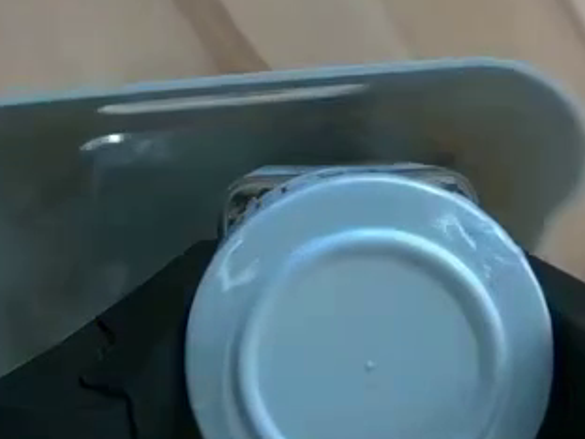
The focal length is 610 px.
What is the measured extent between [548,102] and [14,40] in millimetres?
152

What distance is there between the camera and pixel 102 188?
0.559 ft

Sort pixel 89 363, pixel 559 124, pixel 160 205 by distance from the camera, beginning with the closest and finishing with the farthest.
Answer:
pixel 89 363
pixel 559 124
pixel 160 205

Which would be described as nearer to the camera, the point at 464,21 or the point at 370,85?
the point at 370,85

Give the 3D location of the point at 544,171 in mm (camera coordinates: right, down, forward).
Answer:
(53, -10, 128)

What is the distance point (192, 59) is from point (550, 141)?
11.0 cm

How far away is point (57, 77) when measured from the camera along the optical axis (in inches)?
7.20

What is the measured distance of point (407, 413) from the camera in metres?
0.07

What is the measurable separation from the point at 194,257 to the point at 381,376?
37 mm

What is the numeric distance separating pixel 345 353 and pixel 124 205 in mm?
116

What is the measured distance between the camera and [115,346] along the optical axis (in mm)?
69

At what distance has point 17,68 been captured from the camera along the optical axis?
182 millimetres

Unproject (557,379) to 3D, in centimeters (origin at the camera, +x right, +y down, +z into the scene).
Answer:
(3.3, 2.0, 7.7)

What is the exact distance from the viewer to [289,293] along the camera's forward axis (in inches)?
2.82

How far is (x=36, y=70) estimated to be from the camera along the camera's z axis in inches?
7.17

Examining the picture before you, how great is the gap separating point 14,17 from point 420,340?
163mm

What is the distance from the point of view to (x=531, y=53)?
0.19m

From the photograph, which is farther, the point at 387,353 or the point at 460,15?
the point at 460,15

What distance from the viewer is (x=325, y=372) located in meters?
0.07

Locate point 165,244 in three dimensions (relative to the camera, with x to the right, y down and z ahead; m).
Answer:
(-0.036, 0.007, 0.178)

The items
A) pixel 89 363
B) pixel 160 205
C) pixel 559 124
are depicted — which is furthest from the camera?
pixel 160 205
